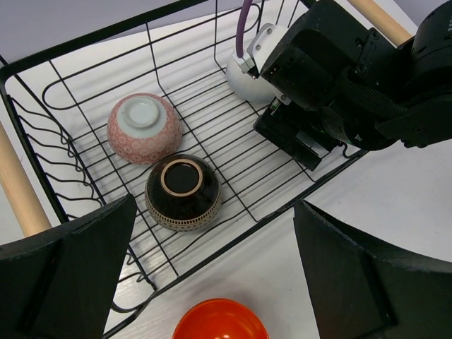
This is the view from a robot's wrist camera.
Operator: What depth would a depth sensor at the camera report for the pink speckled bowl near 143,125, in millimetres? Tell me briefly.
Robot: I'd estimate 386 mm.
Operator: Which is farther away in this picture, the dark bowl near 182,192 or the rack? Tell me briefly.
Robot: The farther one is the rack.
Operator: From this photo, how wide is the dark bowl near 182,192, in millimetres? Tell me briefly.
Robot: About 102 mm, judging by the image.
